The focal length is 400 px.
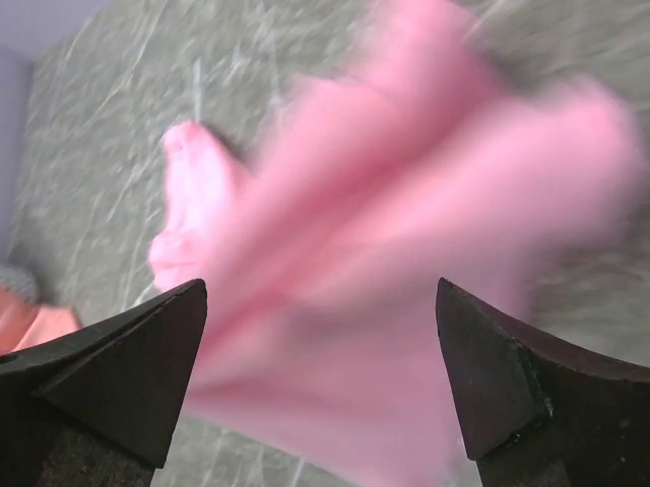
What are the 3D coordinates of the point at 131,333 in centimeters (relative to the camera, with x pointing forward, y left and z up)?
(9.6, 4.9, -2.2)

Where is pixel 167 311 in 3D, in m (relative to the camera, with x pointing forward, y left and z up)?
(0.116, 0.048, -0.021)

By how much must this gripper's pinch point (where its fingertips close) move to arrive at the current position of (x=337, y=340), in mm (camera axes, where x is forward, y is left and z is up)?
(108, -8, -45)

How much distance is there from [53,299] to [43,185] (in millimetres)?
197

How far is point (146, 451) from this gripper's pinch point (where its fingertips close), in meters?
0.073

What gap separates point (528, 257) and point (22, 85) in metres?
0.916

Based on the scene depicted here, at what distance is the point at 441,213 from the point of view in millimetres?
232

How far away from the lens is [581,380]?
2.41 inches

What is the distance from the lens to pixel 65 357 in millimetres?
76

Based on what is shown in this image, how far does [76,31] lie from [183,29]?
304 millimetres

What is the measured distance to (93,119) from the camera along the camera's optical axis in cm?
55.9

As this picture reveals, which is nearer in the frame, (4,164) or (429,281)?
(429,281)

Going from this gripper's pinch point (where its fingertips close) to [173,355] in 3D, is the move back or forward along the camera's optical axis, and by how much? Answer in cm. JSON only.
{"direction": "back", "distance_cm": 2.9}

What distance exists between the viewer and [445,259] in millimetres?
234

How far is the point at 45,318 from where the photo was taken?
0.508 m

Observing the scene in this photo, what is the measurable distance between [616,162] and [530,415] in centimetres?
19.0

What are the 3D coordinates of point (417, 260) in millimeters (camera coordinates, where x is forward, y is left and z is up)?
(238, -50, -11)

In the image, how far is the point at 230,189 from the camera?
355 millimetres

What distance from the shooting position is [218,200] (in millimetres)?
359

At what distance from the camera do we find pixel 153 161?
46.2cm

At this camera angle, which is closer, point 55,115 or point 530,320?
point 530,320

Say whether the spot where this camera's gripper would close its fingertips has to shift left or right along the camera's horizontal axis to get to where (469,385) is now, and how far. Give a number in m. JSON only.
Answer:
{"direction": "right", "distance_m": 0.044}

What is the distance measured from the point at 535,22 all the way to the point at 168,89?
1.284 feet

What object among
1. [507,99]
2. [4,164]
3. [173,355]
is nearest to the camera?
[173,355]

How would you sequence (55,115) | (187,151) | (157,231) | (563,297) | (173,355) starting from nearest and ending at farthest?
(173,355) < (563,297) < (187,151) < (157,231) < (55,115)

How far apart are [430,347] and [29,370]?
21.5cm
